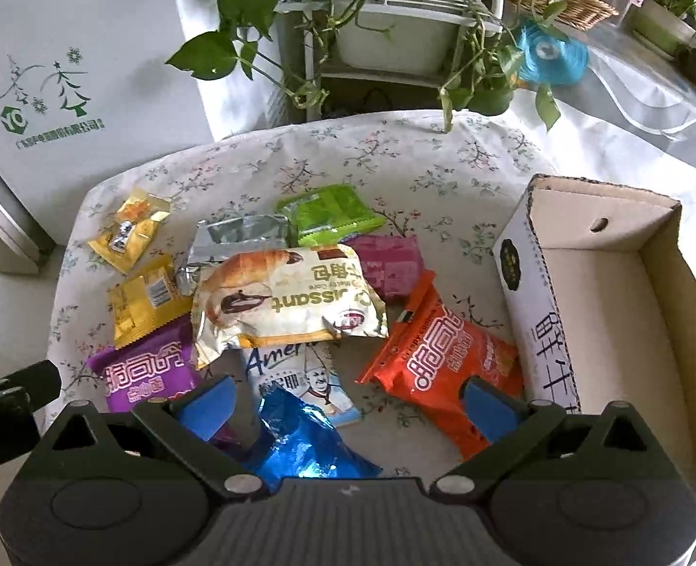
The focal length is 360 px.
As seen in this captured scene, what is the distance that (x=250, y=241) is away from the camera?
0.266 meters

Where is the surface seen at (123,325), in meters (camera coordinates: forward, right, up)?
(0.220, -0.160, -0.029)

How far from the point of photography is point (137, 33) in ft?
0.790

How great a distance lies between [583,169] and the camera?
1.520 ft

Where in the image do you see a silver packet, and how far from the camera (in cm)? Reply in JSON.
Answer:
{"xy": [234, 240], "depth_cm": 26.6}

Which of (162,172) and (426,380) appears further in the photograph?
(162,172)

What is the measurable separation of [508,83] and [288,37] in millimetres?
391

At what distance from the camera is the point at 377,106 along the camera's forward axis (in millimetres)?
761

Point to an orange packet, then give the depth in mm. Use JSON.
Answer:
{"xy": [438, 366], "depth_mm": 209}

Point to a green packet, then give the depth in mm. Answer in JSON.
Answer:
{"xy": [331, 215], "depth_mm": 284}

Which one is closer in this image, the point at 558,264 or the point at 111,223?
the point at 558,264

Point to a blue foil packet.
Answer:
[302, 443]

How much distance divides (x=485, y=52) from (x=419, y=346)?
1.027ft

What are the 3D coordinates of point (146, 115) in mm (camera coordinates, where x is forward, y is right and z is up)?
(335, -231, 195)

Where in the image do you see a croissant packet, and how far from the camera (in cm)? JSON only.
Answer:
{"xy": [282, 298], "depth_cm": 20.9}

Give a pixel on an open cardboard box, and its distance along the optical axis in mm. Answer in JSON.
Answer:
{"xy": [597, 280], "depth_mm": 267}

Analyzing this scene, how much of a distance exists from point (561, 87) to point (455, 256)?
0.312 m

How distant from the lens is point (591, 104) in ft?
1.194

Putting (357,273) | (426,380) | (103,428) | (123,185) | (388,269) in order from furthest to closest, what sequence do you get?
(123,185)
(388,269)
(357,273)
(426,380)
(103,428)

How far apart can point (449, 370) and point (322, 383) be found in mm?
79

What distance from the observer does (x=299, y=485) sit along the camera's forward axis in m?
0.056

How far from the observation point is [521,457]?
0.061 metres

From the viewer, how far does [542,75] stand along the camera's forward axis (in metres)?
0.357
